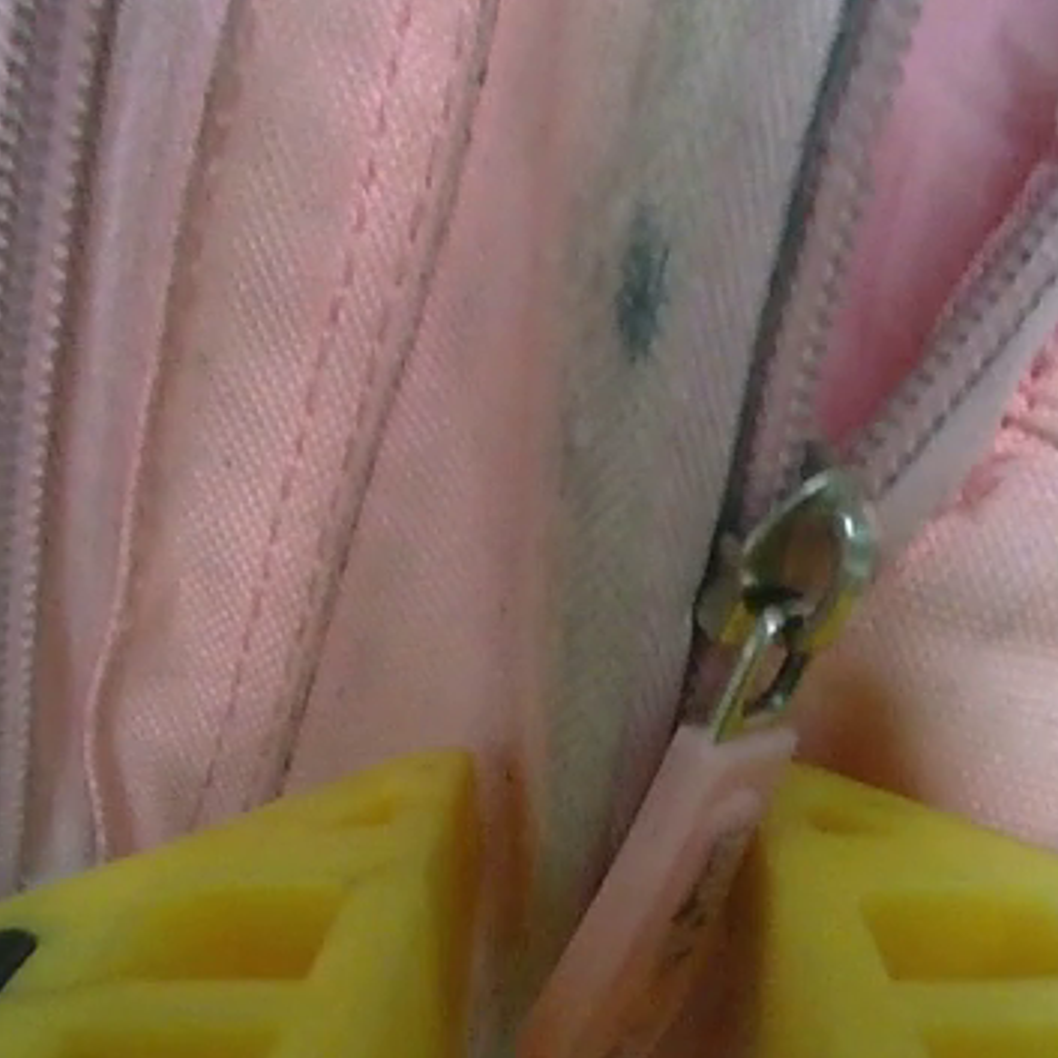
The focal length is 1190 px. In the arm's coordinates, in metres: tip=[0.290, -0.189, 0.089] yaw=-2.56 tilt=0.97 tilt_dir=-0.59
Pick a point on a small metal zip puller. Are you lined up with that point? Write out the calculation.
Small metal zip puller: at (657, 876)
Going straight down, the gripper lands at: (599, 819)
Error right in the image ≈ 0.012 m
Error up in the image ≈ -0.004 m
Image right, in the arm's axes = (cos(yaw), sin(yaw)) = (cos(-2.56), sin(-2.56)) = (-0.836, -0.549)
Image up, in the arm's axes = (-sin(yaw), cos(yaw)) = (0.549, -0.836)
Move = error right · image right + error up · image up = 0.012 · (-0.836, -0.549) + (-0.004) · (0.549, -0.836) = (-0.012, -0.003) m
Target = tip + move = (0.290, -0.189) + (-0.012, -0.003) = (0.278, -0.192) m
Length of the move = √((-0.012)² + (-0.003)²) = 0.012 m
Lined up (within 0.02 m)? 0.012 < 0.02, so yes
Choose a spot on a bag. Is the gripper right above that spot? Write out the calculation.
Bag: at (265, 454)
Going straight down, the gripper lands at: (599, 819)
Error right in the image ≈ -0.020 m
Error up in the image ≈ 0.029 m
Image right, in the arm's axes = (cos(yaw), sin(yaw)) = (cos(-2.56), sin(-2.56)) = (-0.836, -0.549)
Image up, in the arm's axes = (-sin(yaw), cos(yaw)) = (0.549, -0.836)
Move = error right · image right + error up · image up = -0.020 · (-0.836, -0.549) + 0.029 · (0.549, -0.836) = (0.033, -0.013) m
Target = tip + move = (0.290, -0.189) + (0.033, -0.013) = (0.323, -0.202) m
Length of the move = √(0.033² + (-0.013)²) = 0.035 m
Lined up (within 0.02 m)? 0.035 ≥ 0.02, so no
